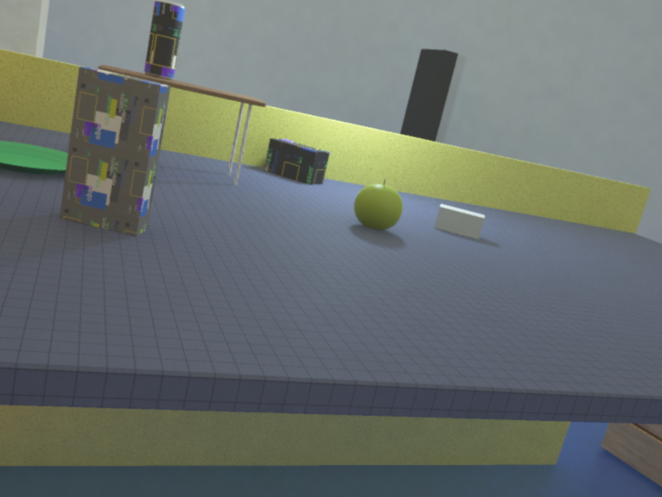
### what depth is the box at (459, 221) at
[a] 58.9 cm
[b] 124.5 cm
b

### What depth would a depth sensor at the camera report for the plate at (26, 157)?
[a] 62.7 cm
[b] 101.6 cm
b

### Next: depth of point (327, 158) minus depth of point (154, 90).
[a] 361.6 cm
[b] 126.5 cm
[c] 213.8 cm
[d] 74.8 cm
d

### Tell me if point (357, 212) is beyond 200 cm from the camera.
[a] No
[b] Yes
a

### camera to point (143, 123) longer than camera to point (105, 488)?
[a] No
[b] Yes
a

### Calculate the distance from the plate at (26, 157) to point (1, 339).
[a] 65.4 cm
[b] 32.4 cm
a

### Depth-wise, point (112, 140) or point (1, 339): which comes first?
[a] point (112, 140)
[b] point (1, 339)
b

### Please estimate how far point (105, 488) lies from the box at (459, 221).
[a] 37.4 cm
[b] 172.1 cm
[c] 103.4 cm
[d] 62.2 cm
c

